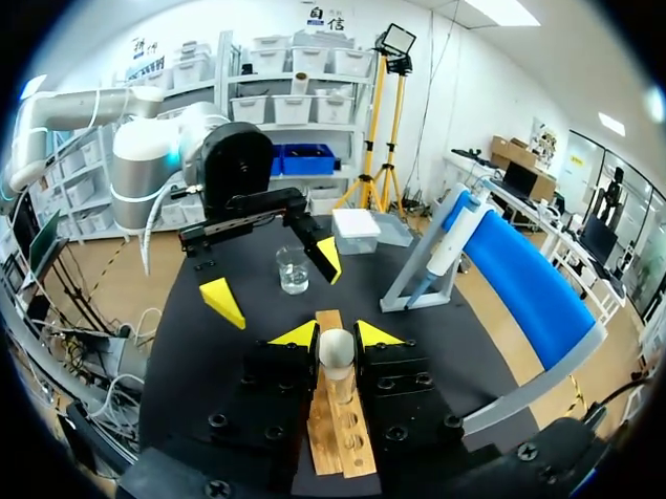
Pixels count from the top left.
- point-to-point distance the surface at (475, 104)–the white box at (360, 230) (m): 2.92
- nearer item, the surface at (401, 80) vs the white box at (360, 230): white box at (360, 230)
- 3D dist the surface at (401, 80) to the surface at (319, 63) (m): 0.72
- farthest of the surface at (475, 104) and the surface at (295, 112): surface at (475, 104)
